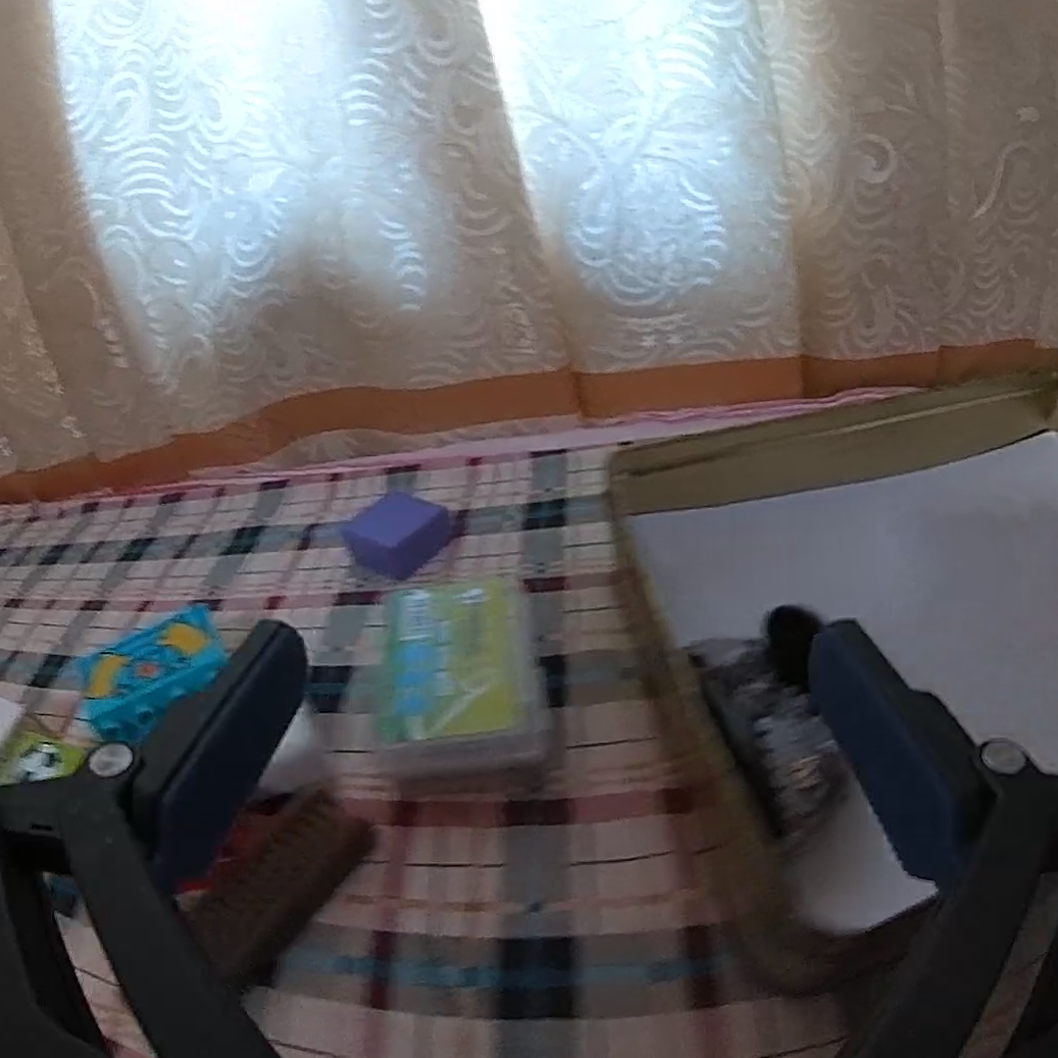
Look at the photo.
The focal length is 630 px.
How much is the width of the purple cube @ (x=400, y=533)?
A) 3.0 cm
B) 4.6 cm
B
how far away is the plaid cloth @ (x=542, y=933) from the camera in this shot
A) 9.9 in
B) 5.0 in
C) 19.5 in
B
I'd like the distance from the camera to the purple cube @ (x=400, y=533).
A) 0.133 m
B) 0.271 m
B
